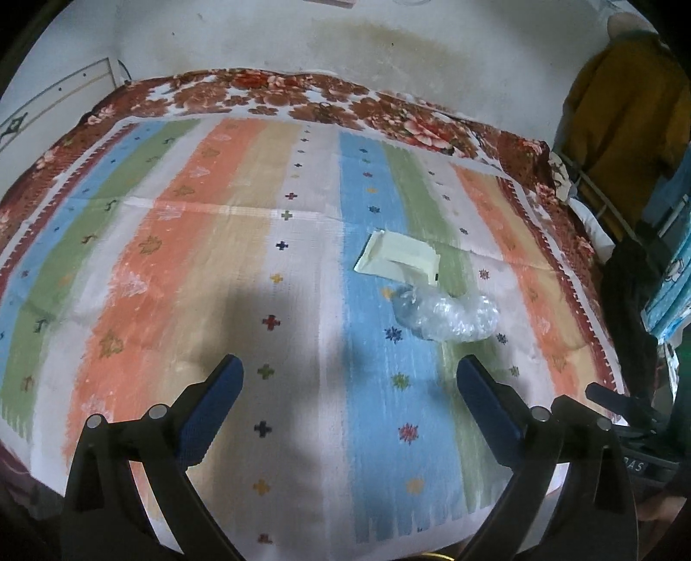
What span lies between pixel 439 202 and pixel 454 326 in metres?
0.35

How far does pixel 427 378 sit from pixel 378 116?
0.81m

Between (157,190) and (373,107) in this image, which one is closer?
(157,190)

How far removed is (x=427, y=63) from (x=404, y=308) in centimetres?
99.8

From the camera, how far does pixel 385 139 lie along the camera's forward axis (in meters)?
0.68

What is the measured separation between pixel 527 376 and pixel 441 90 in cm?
104.4

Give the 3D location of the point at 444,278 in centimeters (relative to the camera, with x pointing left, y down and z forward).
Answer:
(-14.7, -1.2, 39.2)

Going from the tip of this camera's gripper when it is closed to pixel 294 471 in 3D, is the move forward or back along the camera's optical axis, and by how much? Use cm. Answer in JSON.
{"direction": "forward", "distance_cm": 6.1}

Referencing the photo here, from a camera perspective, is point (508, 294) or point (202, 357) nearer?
point (202, 357)

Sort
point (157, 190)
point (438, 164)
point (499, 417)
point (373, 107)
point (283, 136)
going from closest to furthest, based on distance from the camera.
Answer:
1. point (499, 417)
2. point (157, 190)
3. point (283, 136)
4. point (438, 164)
5. point (373, 107)

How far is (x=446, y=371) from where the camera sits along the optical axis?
29.6cm

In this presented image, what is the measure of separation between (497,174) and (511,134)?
37.1 centimetres

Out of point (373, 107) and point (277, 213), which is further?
point (373, 107)

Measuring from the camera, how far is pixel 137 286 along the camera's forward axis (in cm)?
25.3

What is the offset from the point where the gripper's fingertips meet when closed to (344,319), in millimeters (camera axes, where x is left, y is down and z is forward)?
(6, 4, 176)

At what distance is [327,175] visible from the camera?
480mm

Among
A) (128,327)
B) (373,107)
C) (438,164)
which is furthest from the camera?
(373,107)

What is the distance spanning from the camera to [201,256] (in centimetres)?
30.5

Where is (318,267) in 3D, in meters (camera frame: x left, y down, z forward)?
(0.041, -0.023, 0.341)

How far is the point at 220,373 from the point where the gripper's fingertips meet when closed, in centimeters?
6.5

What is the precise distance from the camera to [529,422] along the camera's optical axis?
6.0 centimetres

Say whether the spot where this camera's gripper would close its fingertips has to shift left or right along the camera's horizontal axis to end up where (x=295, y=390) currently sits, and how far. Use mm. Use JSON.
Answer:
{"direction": "left", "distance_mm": 53}

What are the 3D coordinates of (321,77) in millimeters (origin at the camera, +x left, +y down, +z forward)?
(103, -778, 766)

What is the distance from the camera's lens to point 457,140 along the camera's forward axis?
781 mm

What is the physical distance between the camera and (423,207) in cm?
49.7

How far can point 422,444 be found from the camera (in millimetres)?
232

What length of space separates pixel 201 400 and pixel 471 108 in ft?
4.06
